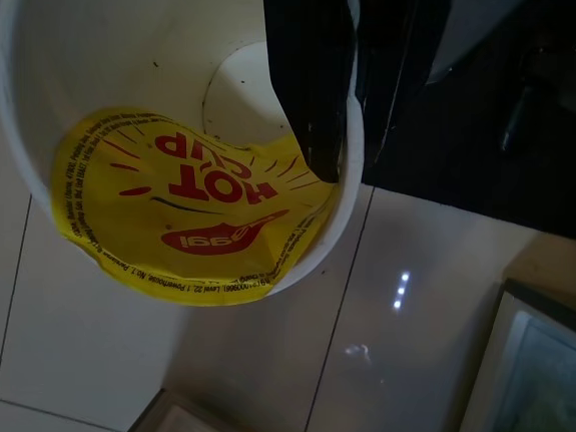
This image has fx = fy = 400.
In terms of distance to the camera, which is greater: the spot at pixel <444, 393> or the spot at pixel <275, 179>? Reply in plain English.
Seen from the camera, of the spot at pixel <444, 393> and the spot at pixel <275, 179> the further one is the spot at pixel <444, 393>.
